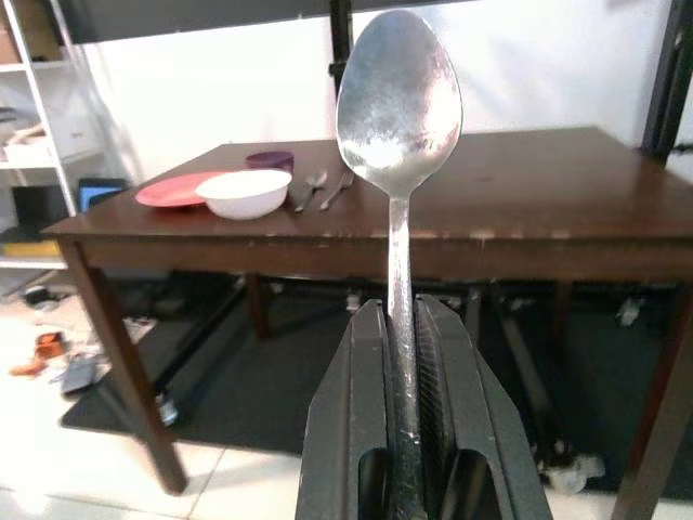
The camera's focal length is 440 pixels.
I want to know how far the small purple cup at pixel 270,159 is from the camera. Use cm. 81.2 centimetres
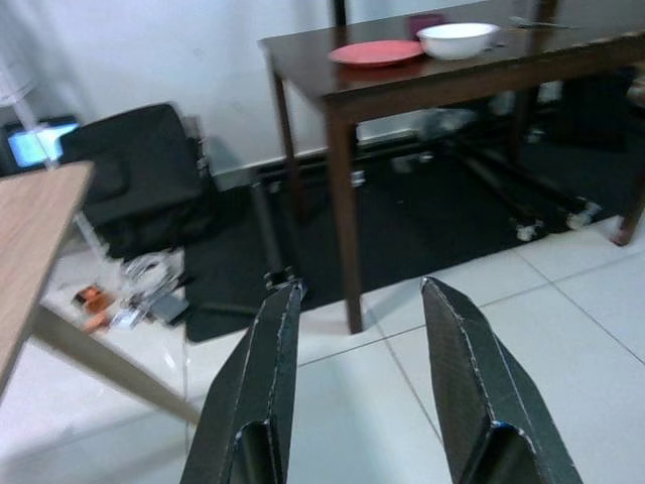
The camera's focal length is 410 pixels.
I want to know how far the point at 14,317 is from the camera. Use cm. 31.8 centimetres
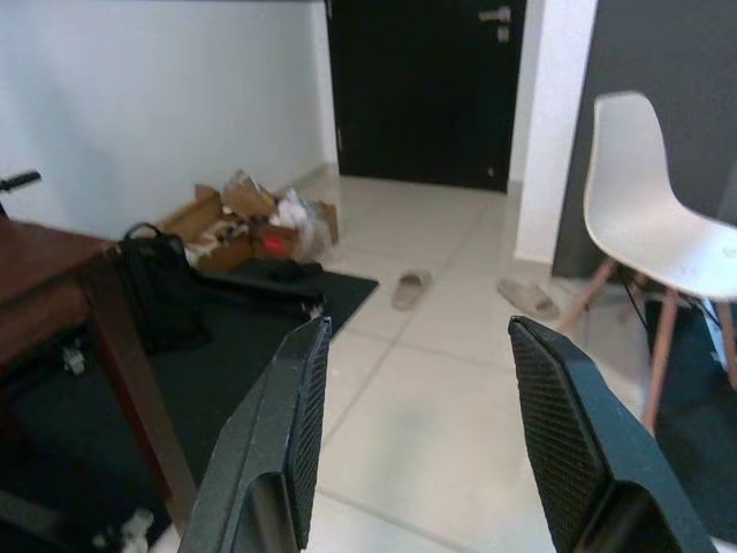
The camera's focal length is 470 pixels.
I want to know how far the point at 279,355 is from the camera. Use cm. 9.0 centimetres
